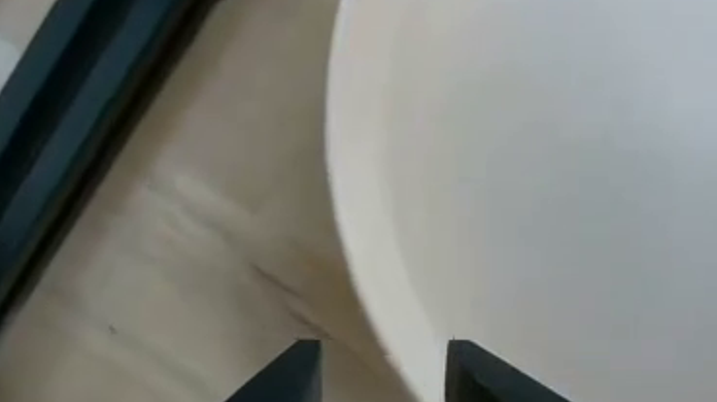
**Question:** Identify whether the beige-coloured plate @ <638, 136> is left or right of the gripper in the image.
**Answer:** right

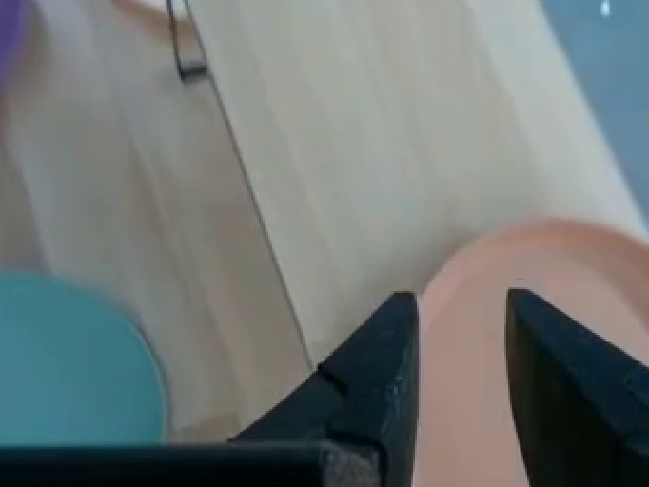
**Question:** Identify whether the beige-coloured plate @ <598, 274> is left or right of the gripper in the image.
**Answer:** right

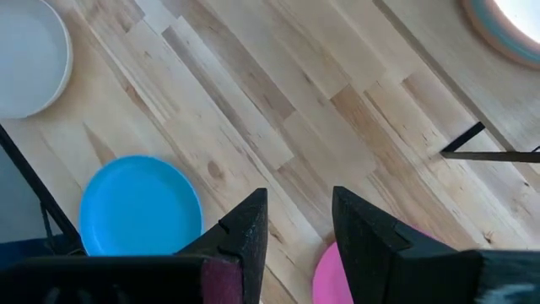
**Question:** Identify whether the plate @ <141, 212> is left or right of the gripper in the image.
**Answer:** left

